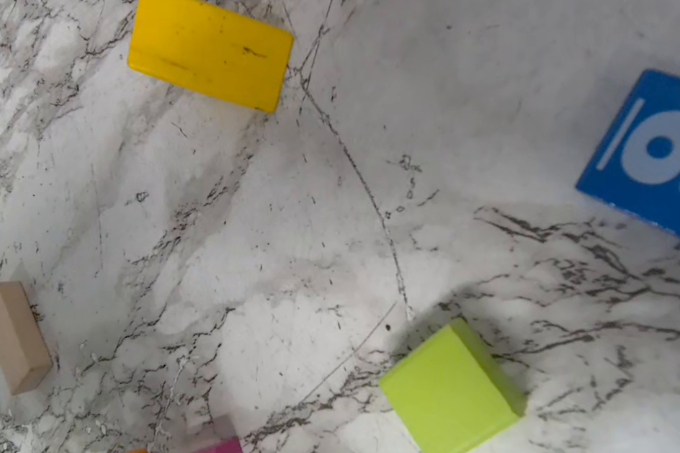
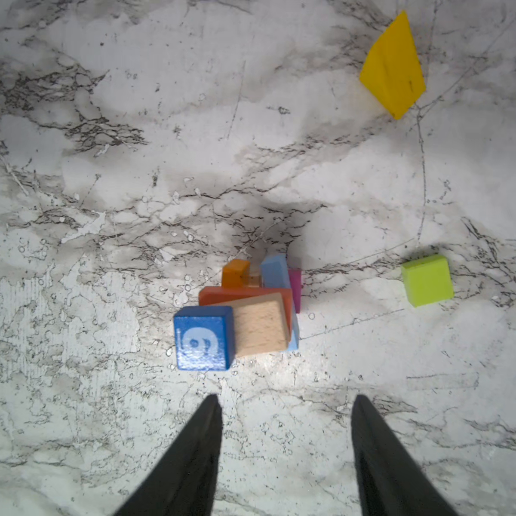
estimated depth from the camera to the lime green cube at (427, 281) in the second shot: 0.215 m
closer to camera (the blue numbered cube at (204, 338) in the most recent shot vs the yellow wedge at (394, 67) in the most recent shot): the blue numbered cube
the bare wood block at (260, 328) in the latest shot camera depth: 0.168 m
